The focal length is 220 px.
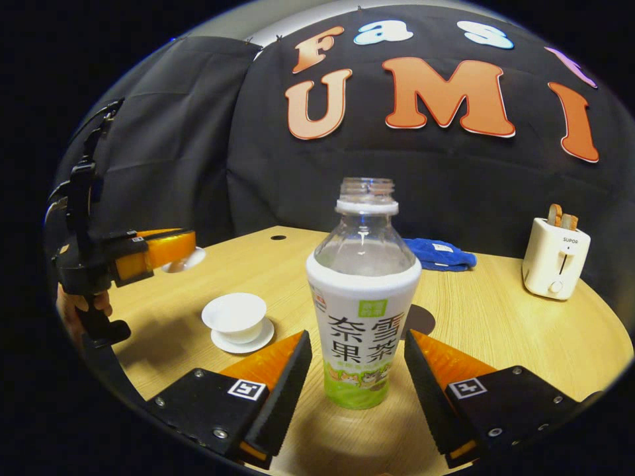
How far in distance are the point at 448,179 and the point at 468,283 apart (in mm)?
269

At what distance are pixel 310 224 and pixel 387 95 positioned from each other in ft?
1.64

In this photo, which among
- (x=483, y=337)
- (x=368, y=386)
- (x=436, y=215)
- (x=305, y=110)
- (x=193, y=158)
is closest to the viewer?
(x=368, y=386)

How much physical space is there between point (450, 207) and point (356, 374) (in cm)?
45.8

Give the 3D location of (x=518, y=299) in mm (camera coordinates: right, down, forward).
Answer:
(332, 118, 217)

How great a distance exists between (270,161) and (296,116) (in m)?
0.20

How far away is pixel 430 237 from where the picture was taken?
0.47 metres

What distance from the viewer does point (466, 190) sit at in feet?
1.23

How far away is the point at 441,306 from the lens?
0.26 meters

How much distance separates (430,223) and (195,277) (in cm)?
56.8

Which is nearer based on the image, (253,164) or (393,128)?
(393,128)

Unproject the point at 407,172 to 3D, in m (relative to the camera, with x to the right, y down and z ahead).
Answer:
(0.210, -0.183, 0.450)

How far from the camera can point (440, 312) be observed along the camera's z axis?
24.1cm

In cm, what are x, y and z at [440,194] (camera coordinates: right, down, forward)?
(28.0, -12.0, 42.0)

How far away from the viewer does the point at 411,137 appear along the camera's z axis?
41.0cm

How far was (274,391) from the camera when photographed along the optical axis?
0.239ft

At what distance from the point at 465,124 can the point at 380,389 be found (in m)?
0.54

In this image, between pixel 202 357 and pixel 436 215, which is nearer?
pixel 202 357

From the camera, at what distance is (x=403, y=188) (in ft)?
1.54

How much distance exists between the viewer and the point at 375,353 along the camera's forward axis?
3.83 inches

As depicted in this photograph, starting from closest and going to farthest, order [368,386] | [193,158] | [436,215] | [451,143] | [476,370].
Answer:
[476,370] → [368,386] → [451,143] → [436,215] → [193,158]

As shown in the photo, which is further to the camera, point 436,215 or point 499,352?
point 436,215

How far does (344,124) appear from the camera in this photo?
501mm
